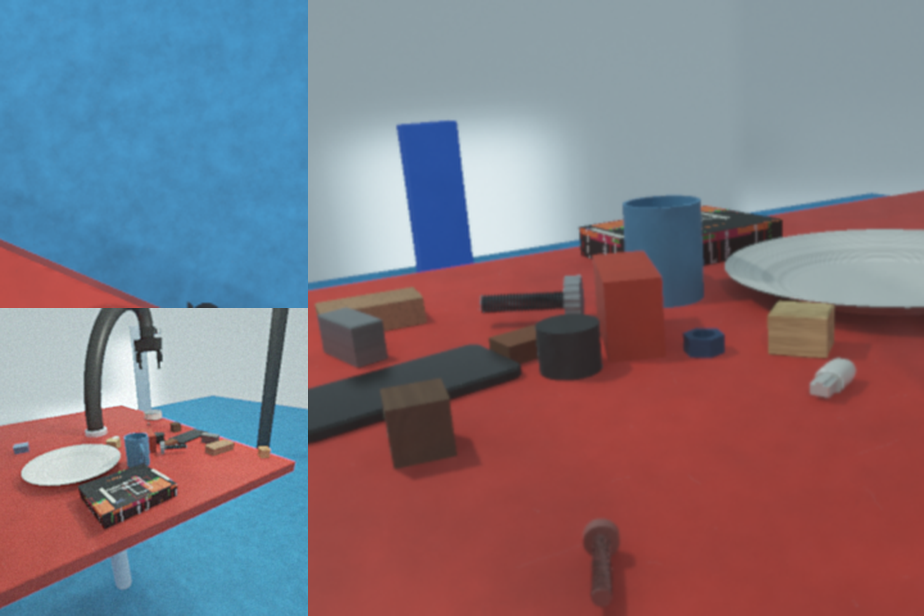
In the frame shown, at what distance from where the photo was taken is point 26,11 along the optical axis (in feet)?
3.96

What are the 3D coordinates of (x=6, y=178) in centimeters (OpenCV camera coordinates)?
(-39.3, 6.4, 121.0)

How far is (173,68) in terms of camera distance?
4.311ft

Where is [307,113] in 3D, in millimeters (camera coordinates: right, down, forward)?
(389, -105, 1411)

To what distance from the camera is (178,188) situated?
1.33 meters

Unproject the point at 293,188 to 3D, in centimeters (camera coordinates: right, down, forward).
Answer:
(35.8, 9.6, 141.2)

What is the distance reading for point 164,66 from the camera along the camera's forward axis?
1308 millimetres

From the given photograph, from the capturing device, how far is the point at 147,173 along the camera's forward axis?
1308 millimetres

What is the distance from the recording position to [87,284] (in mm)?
376

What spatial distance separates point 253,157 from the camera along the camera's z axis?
138.0cm

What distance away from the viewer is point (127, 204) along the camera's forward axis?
51.11 inches

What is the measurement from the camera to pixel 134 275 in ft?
4.30
